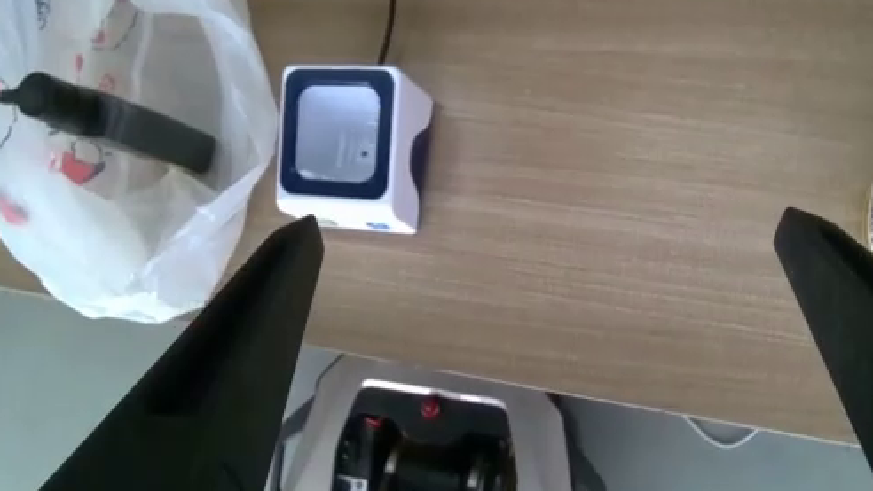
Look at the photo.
Q1. Can the hand, opened 1.4 cm, get around the dark bottle @ (86, 112)? (Y/N)
A1. N.

Q2. what is distance of the dark bottle @ (86, 112) to the camera
Reply in plain English.
A2. The range from the camera to the dark bottle @ (86, 112) is 40.1 cm.

